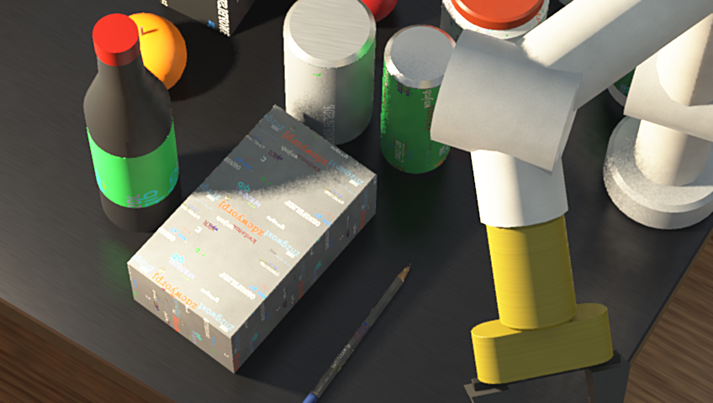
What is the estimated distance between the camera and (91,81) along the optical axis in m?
1.69

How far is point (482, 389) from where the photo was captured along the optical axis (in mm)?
1358

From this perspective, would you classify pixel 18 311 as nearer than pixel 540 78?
No

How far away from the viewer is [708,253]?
2.49 meters

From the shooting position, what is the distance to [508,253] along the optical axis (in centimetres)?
132.5

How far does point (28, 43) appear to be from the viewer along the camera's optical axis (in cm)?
170.4

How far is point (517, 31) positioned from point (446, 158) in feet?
0.38

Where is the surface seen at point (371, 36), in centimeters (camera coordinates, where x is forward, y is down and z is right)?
(157.0, -11.8, 1.1)

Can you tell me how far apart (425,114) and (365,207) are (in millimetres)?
87

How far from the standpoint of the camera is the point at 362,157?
166.1 cm

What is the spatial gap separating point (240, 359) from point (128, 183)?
149 millimetres

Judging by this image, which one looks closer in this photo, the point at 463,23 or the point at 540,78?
the point at 540,78

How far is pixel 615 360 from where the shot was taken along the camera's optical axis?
1.37 m

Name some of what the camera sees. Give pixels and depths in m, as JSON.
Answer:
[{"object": "pencil", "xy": [356, 337], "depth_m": 1.585}, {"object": "box", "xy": [253, 238], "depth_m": 1.559}]

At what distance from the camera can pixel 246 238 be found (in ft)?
5.12

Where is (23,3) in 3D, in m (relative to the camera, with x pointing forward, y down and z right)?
(1.721, -0.155, -0.261)

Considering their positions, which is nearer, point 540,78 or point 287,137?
point 540,78

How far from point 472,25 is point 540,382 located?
0.875 feet
